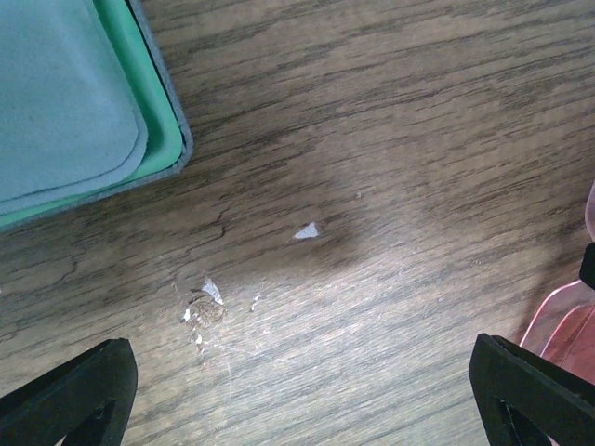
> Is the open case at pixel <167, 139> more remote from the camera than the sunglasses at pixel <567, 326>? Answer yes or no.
no
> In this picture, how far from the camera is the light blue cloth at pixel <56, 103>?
approximately 0.095 m
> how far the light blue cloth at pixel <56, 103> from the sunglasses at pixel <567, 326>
approximately 0.204 m
